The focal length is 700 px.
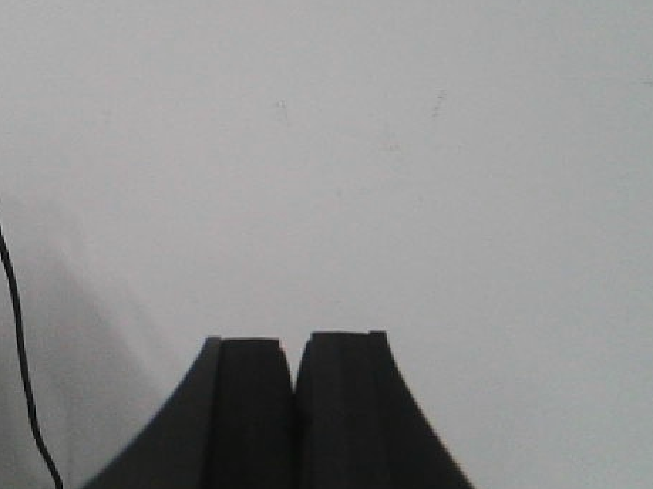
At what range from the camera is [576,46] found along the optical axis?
73.9 cm

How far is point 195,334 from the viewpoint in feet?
2.509

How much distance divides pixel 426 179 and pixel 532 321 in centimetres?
18.6

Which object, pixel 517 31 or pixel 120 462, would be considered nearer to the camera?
pixel 120 462

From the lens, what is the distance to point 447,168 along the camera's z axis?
75.0 centimetres

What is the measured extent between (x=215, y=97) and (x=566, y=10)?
0.384 meters

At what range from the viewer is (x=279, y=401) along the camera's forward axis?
9.9cm

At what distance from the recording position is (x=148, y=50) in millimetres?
759

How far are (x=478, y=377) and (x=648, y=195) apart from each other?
0.847 ft

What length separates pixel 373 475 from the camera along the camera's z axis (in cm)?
8.1

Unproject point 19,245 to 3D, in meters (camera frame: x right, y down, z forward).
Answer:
(-0.341, 0.001, 0.767)

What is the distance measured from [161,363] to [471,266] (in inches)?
13.85

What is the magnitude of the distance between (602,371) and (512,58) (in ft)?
1.117

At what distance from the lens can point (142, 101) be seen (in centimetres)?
76.1

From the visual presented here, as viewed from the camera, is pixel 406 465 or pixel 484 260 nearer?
pixel 406 465

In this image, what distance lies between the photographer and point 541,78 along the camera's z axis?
2.434ft

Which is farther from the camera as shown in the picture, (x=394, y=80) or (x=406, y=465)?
(x=394, y=80)

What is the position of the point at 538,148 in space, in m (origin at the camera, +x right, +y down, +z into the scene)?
(0.224, -0.102, 0.745)

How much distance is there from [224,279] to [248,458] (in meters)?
0.683

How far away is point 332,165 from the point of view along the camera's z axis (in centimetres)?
75.5

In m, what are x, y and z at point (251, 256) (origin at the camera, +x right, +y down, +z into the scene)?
(-0.082, 0.013, 0.762)
